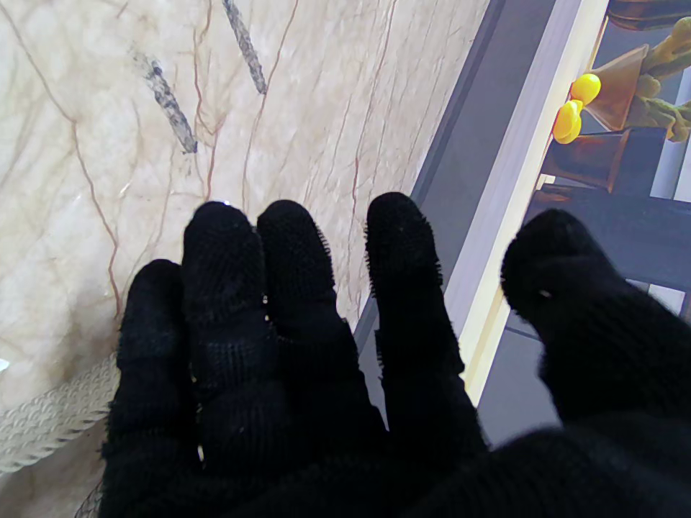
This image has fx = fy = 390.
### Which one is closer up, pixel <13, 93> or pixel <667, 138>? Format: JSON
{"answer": "pixel <13, 93>"}

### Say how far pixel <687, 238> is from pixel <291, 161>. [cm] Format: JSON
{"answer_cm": 36}

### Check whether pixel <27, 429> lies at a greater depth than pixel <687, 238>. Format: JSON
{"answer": false}

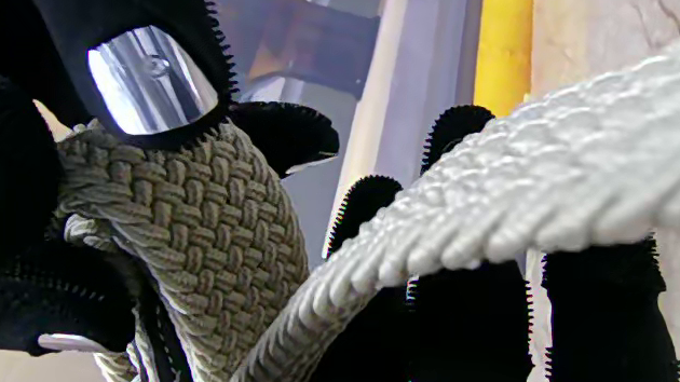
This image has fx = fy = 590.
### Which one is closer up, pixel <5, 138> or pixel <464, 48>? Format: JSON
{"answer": "pixel <5, 138>"}

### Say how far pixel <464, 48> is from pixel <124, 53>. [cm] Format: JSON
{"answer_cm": 60}

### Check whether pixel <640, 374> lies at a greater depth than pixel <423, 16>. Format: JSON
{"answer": false}

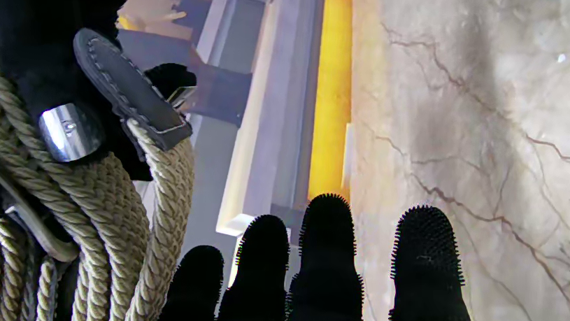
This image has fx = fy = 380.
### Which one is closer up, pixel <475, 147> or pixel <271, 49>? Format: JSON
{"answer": "pixel <475, 147>"}

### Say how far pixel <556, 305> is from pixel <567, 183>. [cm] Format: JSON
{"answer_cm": 6}

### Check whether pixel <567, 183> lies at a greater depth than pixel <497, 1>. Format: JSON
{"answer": false}

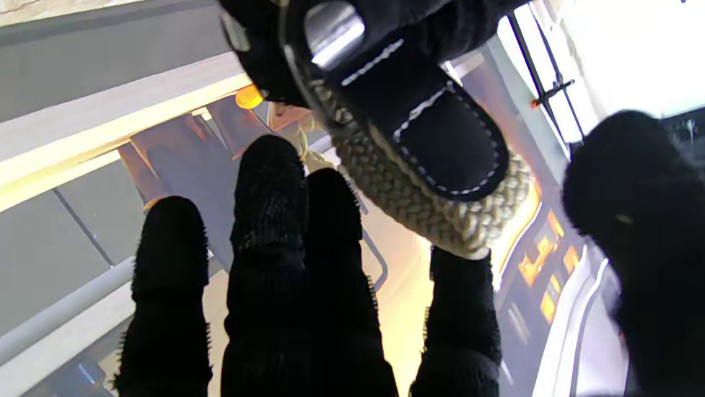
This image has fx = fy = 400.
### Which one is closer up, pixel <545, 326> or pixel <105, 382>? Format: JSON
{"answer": "pixel <105, 382>"}

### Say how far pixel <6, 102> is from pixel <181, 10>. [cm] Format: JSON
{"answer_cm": 22}

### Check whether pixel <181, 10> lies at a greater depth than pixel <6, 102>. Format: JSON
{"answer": true}

